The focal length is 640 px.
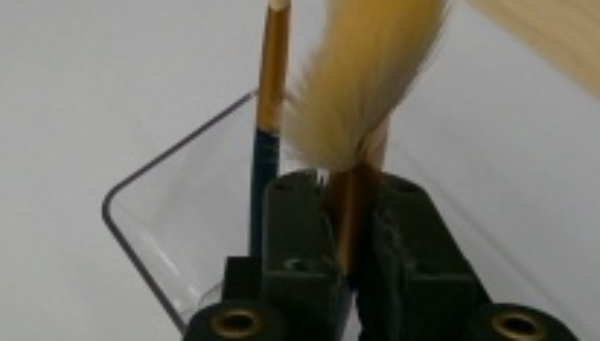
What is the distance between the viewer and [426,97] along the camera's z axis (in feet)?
0.966

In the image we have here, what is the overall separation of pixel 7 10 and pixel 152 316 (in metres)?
0.201

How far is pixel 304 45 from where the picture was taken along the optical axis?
12.41 inches

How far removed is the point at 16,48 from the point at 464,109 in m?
0.233

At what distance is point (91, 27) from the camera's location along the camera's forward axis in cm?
33.3

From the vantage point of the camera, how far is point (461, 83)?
0.297m

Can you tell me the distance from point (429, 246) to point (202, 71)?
0.804ft

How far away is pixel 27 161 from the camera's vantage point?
298 mm

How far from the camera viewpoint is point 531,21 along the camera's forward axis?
335 mm

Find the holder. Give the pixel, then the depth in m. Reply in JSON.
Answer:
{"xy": [144, 220], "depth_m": 0.179}

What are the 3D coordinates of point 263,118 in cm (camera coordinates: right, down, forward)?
(-1.0, -1.5, 17.7)

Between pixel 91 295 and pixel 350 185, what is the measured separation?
0.200 meters

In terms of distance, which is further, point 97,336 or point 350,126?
point 97,336

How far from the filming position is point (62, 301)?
0.264 m

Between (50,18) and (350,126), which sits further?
(50,18)

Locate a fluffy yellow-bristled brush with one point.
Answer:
(365,62)

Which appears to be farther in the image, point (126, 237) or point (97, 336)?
point (97, 336)

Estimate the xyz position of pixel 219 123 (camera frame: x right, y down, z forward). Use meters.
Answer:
(-0.023, -0.013, 0.178)

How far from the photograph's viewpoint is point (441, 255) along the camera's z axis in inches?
3.21
